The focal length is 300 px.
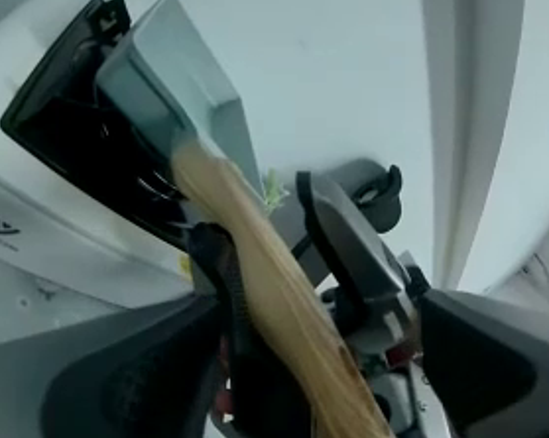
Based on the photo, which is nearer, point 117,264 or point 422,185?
point 117,264

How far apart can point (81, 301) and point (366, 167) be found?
0.768 meters

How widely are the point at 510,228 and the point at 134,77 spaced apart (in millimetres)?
1993

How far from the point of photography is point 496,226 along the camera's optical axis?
129.4 cm

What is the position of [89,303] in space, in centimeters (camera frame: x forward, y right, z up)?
(20.5, -13.2, -6.4)

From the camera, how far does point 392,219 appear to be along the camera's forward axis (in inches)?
35.82

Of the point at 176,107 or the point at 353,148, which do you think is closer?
the point at 176,107

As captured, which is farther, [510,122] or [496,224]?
[496,224]

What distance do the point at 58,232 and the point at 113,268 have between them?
4.3 centimetres

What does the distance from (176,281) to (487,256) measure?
2.125 metres

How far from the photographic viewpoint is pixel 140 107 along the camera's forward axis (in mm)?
160

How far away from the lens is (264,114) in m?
0.590

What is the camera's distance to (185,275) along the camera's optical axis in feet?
0.676

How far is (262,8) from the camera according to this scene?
0.414 meters

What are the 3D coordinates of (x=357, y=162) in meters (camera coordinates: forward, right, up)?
(0.790, 0.228, 0.155)

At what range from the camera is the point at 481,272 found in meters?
2.079

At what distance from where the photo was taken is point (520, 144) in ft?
2.399
